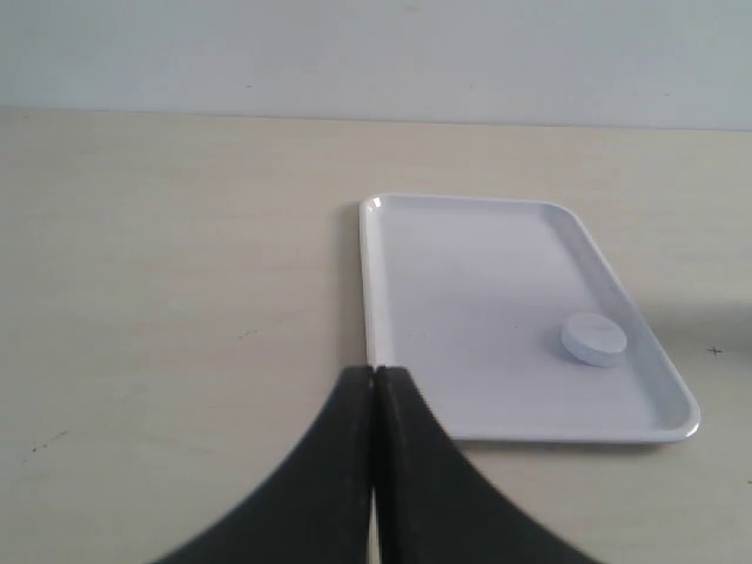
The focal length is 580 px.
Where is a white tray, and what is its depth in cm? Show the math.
Position in the image: (474, 282)
Opposite edges: (365, 315), (645, 321)
Apparent size = √((645 − 365)² + (321 − 315)²) = 280 px
Real size ≈ 19.2 cm
Depth = focal length × real size ÷ apparent size = 580 × 19.2 ÷ 280 = 39.8 cm
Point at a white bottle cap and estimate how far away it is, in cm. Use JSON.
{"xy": [593, 340], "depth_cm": 36.8}
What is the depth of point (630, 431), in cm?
31.8
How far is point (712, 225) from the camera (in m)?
0.534
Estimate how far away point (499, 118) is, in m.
0.676
